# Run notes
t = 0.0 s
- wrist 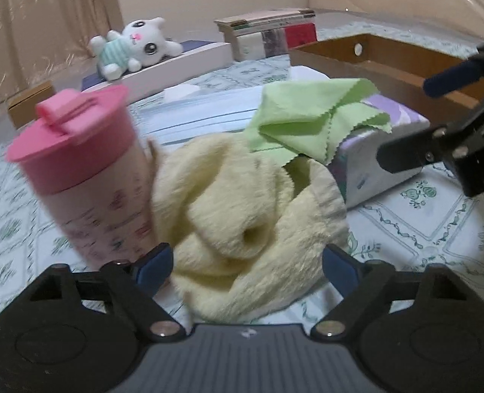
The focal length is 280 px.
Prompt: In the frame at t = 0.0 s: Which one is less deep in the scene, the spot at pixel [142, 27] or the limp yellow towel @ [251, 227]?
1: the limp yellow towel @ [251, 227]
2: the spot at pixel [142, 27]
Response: 1

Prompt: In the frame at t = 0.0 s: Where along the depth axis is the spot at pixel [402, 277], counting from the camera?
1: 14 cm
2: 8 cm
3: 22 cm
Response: 2

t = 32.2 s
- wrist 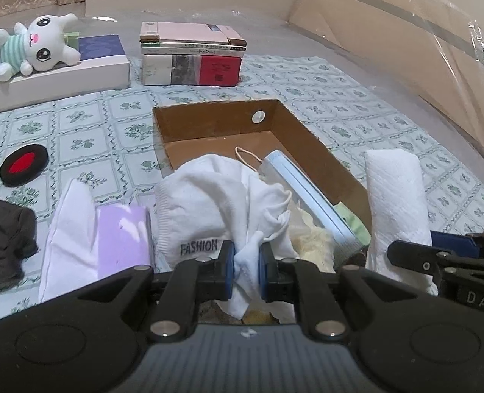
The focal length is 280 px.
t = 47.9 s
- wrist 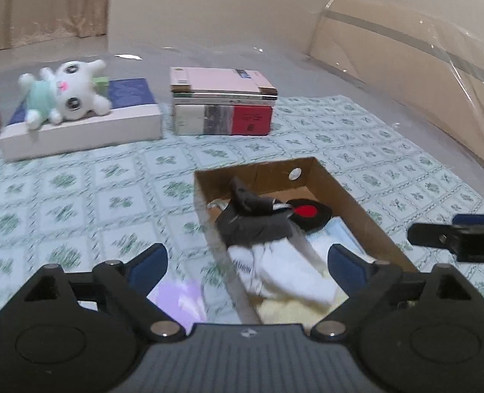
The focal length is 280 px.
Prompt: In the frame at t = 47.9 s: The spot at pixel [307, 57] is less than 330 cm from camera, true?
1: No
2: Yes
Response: 2

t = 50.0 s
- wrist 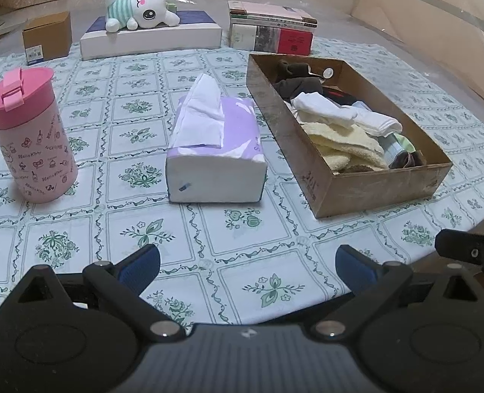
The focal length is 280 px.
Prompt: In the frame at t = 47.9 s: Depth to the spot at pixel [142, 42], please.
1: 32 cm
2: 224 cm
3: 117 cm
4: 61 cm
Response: 3

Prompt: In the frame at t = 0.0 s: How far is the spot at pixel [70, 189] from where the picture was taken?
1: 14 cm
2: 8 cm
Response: 1

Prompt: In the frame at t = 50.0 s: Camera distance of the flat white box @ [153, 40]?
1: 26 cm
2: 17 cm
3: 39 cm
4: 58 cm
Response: 4

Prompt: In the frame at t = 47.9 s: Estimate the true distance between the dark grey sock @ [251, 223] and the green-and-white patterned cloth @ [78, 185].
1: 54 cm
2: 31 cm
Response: 2

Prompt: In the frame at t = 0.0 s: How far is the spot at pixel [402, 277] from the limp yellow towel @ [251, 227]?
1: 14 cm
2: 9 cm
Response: 2

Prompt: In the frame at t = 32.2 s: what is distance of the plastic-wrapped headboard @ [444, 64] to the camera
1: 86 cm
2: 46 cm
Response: 1

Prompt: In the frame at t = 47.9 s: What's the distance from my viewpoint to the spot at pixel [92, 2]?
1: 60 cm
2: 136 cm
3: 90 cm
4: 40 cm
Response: 2

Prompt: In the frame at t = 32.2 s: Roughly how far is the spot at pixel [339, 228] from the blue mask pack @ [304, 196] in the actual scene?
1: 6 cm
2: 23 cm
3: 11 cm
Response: 1

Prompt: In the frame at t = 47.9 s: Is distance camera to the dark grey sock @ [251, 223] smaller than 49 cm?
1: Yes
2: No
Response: 1

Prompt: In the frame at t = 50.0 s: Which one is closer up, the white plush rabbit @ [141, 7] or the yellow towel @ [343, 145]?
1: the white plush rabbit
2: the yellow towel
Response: 2

